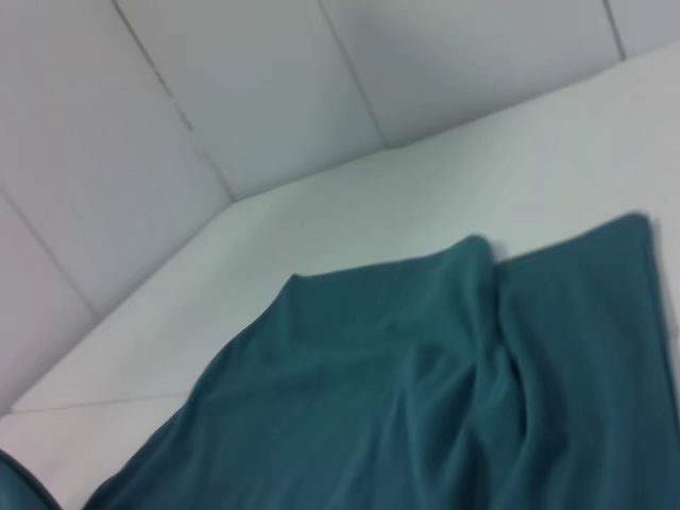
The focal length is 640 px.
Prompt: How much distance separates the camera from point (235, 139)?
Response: ~49.1 inches

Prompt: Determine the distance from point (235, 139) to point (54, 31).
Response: ~13.8 inches

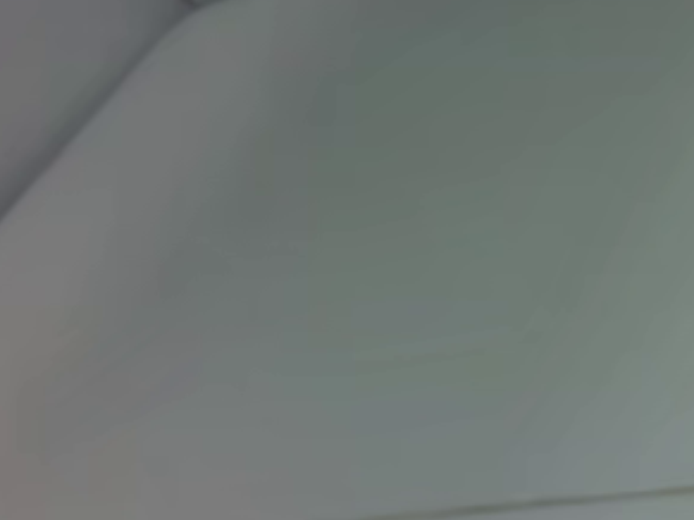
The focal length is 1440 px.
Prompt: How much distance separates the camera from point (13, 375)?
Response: ~32.5 inches

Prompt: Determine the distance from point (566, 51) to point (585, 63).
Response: ~1.0 inches

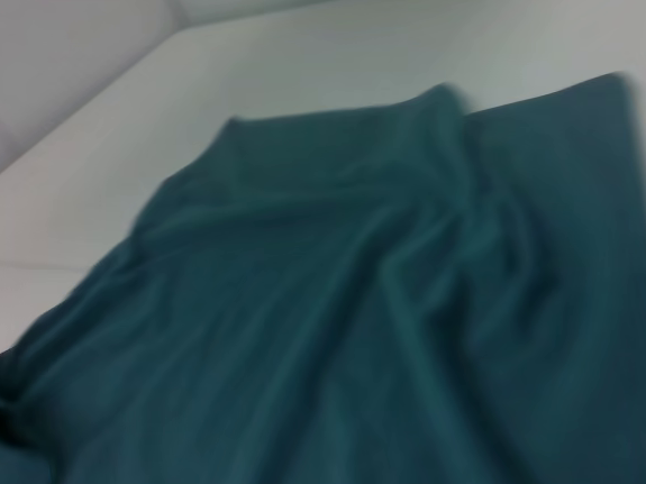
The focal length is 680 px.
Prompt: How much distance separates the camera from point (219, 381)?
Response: ~17.3 inches

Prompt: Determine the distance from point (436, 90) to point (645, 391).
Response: ~14.8 inches

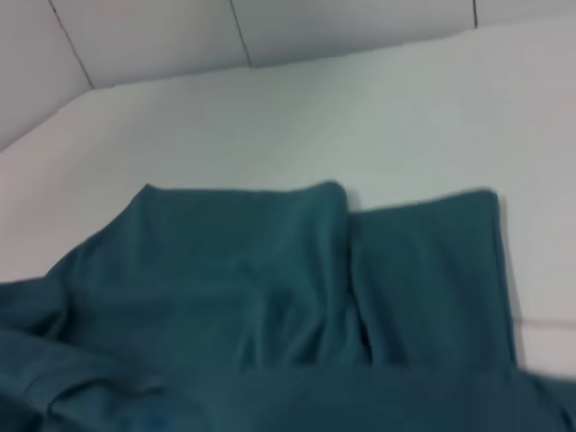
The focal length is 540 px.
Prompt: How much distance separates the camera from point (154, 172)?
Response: ~28.8 inches

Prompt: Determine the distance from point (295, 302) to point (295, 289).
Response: ~0.7 inches

